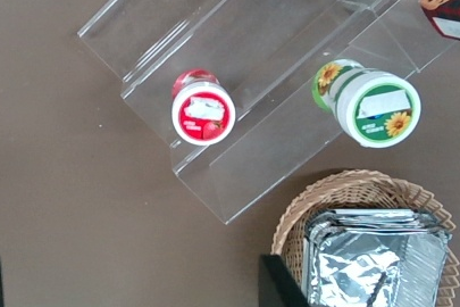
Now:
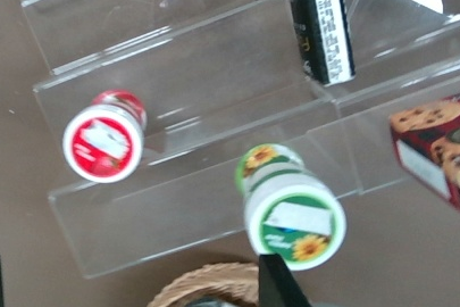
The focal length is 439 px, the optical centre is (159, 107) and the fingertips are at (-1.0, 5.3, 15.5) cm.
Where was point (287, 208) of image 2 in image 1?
[370, 100]
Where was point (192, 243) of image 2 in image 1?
[298, 164]
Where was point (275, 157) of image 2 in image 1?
[341, 69]
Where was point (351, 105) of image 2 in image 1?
[384, 5]
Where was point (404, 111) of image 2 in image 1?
out of view
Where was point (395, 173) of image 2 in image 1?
[441, 44]
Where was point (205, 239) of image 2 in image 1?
[305, 159]
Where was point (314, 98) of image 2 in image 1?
[350, 12]
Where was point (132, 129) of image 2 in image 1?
[221, 92]
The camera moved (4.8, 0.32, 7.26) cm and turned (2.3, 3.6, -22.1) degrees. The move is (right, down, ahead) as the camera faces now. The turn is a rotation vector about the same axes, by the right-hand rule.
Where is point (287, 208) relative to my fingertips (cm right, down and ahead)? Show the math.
Same point in image 1: (370, 100)
Lens distortion: small
With the camera's turn undone = (370, 100) rotated by (-2.3, -3.6, 22.1) degrees = (323, 190)
Parallax in x = 323 - 287 = 36 px
Pixels from centre = 323 - 159 = 164 px
Depth = (focal length * move right - pixels from centre * move ahead) / parallax = (439 * 4.8 - 164 * 7.26) / 36 = (2107.2 - 1190.64) / 36 = 916.56 / 36 = 25.5 cm
Right of the camera = (x - centre x) * depth / focal length = (287 - 159) * 25.5 / 439 = 7.4 cm
Down from the camera = (y - centre y) * depth / focal length = (208 - 107) * 25.5 / 439 = 5.9 cm
Offset = (right, down, depth) - fingertips = (7.4, 5.9, 25.5) - (-1.0, 5.3, 15.5) = (8.4, 0.6, 10.0) cm
Between the fingers? no
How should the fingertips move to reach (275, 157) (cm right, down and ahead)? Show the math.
Same point in image 1: (341, 69)
Lens distortion: small
With the camera's turn undone = (341, 69) rotated by (-2.3, -3.6, 22.1) degrees = (308, 151)
Parallax in x = 308 - 275 = 33 px
Pixels from centre = 308 - 159 = 149 px
Depth = (focal length * move right - pixels from centre * move ahead) / parallax = (439 * 4.8 - 149 * 7.26) / 33 = (2107.2 - 1081.74) / 33 = 1025.46 / 33 = 31.1 cm
Right of the camera = (x - centre x) * depth / focal length = (275 - 159) * 31.1 / 439 = 8.2 cm
Down from the camera = (y - centre y) * depth / focal length = (157 - 107) * 31.1 / 439 = 3.5 cm
Offset = (right, down, depth) - fingertips = (8.2, 3.5, 31.1) - (-1.0, 5.3, 15.5) = (9.2, -1.8, 15.6) cm
Between the fingers? no
